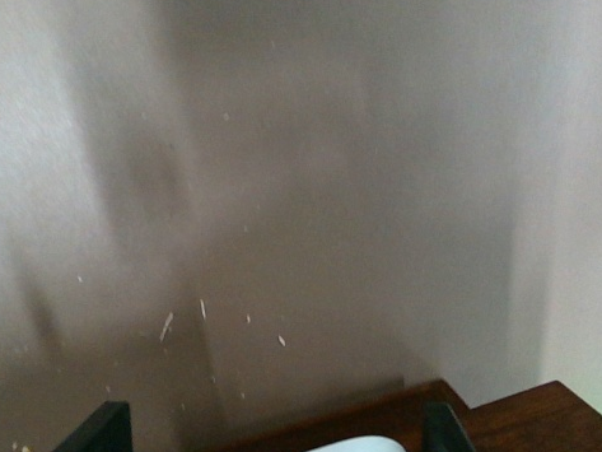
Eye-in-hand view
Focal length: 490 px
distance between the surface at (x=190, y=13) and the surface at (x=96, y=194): 9.0 cm
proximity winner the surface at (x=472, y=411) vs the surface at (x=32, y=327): The surface at (x=32, y=327)
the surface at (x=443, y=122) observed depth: 26.2 cm
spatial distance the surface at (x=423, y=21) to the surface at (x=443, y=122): 5.1 cm
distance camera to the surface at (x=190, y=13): 21.2 cm
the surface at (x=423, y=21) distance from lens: 24.0 cm
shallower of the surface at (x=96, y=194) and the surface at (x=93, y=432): The surface at (x=93, y=432)
